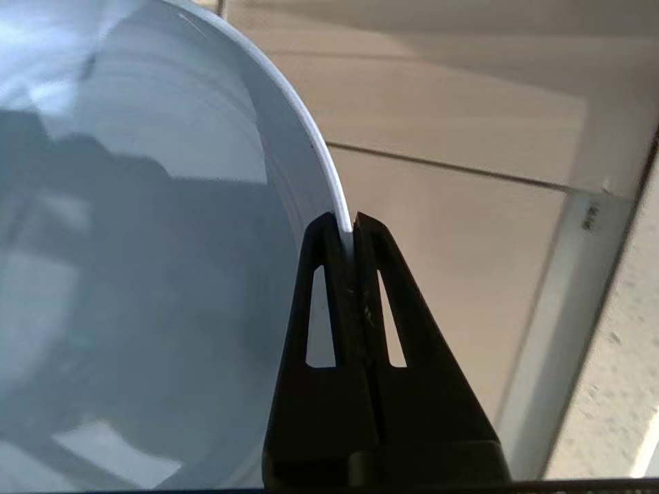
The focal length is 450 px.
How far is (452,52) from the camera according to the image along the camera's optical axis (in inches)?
10.50

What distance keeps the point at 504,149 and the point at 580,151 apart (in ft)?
0.127

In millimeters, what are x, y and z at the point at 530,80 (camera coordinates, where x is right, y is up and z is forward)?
(110, 92, 248)

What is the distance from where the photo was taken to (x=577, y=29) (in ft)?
0.766

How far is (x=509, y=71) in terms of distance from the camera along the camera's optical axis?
9.95 inches

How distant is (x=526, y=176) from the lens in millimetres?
256

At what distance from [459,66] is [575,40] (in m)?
0.060

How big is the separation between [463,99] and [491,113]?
0.062 ft

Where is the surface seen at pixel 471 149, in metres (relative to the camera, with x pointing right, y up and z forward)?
(0.085, 0.058, 0.271)

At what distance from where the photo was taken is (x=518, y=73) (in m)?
0.251

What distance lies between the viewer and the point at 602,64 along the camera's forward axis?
23.1 cm

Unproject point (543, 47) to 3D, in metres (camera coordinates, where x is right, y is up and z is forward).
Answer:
(0.114, 0.107, 0.242)

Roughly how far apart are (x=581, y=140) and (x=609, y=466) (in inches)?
6.79

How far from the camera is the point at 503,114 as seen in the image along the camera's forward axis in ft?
0.849

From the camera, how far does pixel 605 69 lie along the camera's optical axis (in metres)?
0.231

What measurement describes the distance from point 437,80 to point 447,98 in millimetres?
13

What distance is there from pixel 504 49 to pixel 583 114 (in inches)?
2.18

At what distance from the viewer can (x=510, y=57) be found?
0.251 metres
